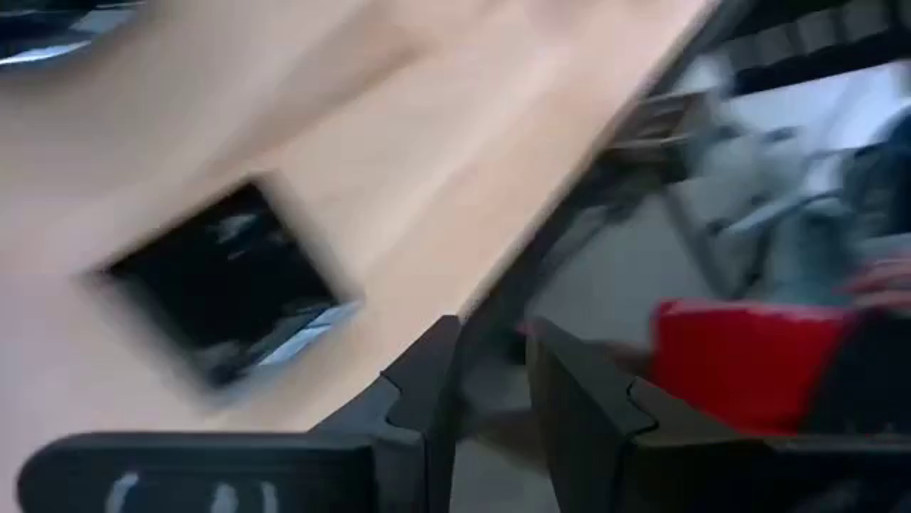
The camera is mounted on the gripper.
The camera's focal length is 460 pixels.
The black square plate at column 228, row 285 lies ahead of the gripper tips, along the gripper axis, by 5.6 cm.
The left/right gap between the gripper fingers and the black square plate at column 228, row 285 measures 9.4 cm to the left.
